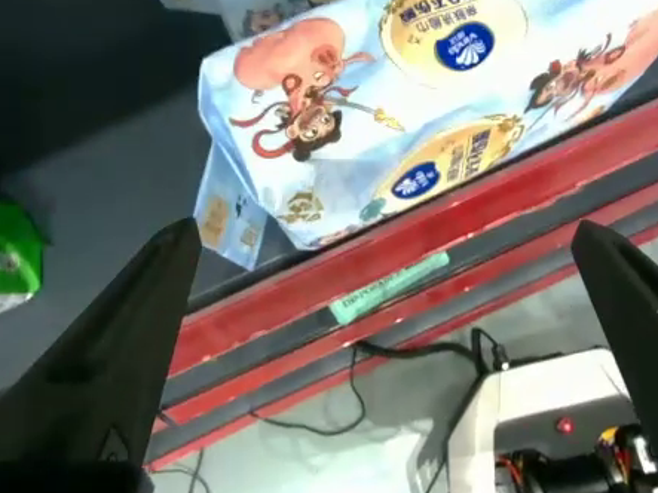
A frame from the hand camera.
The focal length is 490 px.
**Question:** I need to know which is nearer the camera, pixel (495, 374) or pixel (277, 434).
**Answer:** pixel (495, 374)

**Question:** I need to know which is nearer the camera, pixel (437, 110) or pixel (450, 230).
**Answer:** pixel (437, 110)

**Question:** I need to know which is nearer the camera, pixel (559, 346) or pixel (76, 291).
**Answer:** pixel (76, 291)

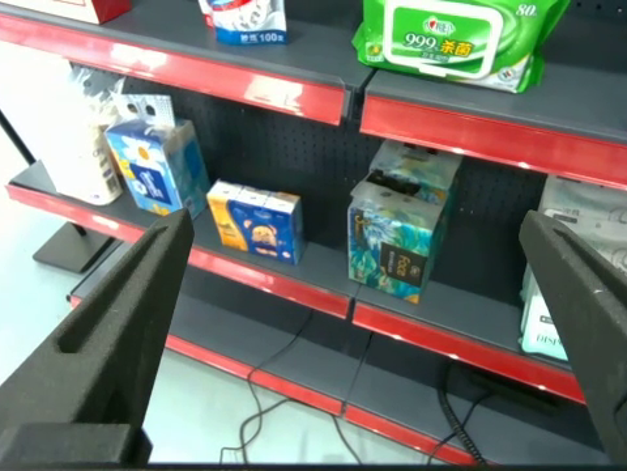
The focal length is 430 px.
**Question:** I need to know which is nearer the camera, pixel (468, 92) or pixel (272, 342).
**Answer:** pixel (468, 92)

**Question:** I need to know which is nearer the camera, pixel (25, 254) or pixel (136, 124).
**Answer:** pixel (136, 124)

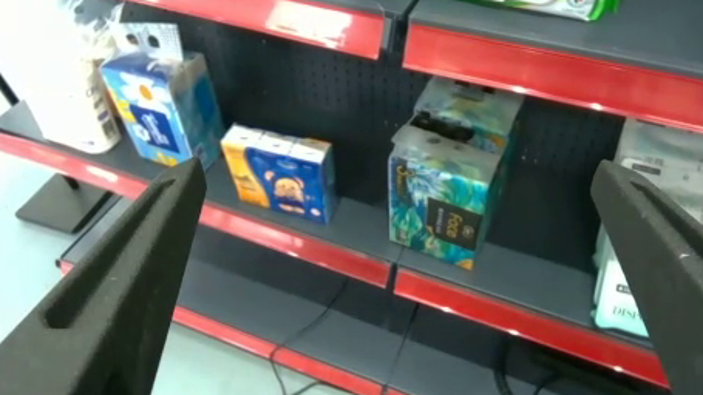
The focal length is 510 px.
**Question:** I need to know which is nearer the camera, pixel (498, 43) or pixel (645, 162).
**Answer:** pixel (498, 43)

**Question:** I need to know which is nearer the camera, pixel (552, 127) or pixel (465, 343).
**Answer:** pixel (552, 127)

